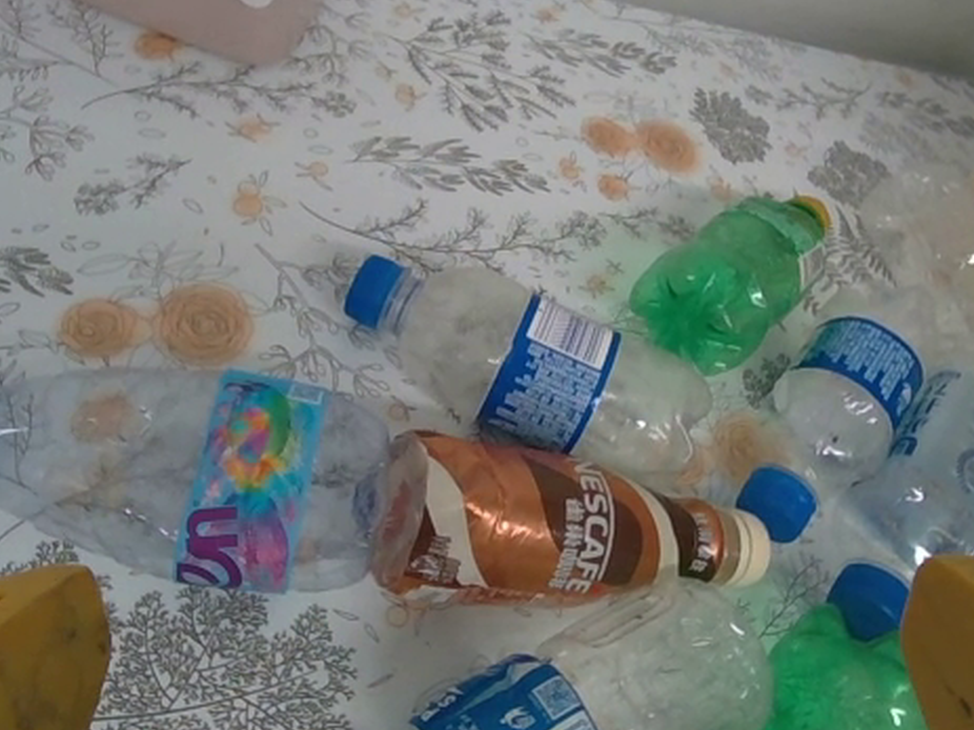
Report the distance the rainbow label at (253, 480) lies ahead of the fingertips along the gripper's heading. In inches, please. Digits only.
5.9
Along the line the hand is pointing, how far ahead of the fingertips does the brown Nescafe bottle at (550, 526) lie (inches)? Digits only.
6.2
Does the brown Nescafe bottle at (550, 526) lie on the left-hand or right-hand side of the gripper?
right
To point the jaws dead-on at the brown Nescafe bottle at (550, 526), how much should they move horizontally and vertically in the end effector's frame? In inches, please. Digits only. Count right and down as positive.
(0.7, 4.9)
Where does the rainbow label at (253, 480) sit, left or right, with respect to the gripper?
left
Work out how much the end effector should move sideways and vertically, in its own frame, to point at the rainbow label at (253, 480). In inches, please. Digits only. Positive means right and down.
(-3.2, 4.0)
